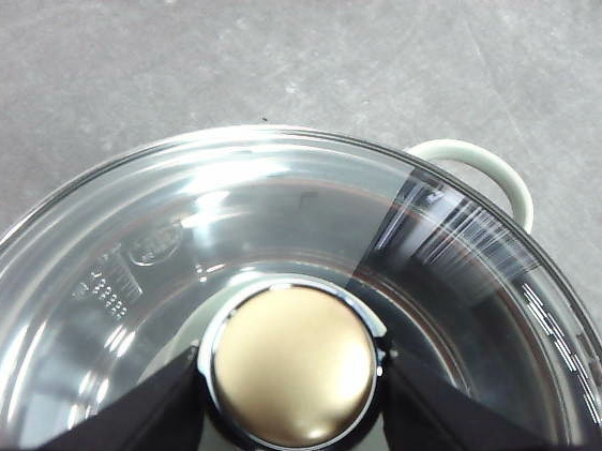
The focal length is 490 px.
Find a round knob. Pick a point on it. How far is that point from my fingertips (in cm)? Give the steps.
Where the fingertips would meet: pixel (291, 355), depth ≈ 13.3 cm
Round knob: pixel (295, 350), depth ≈ 10.5 cm
Forward = object depth - fingertip depth = 10.5 - 13.3 = -2.8 cm
Right of the fingertips ≈ 0.1 cm
Down from the fingertips ≈ -0.7 cm
Distance = √(forward² + right² + down²) = √((-2.8)² + 0.1² + (-0.7)²) = 2.9 cm
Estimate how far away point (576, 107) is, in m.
0.42
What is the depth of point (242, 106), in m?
0.41
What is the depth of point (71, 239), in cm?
18.0
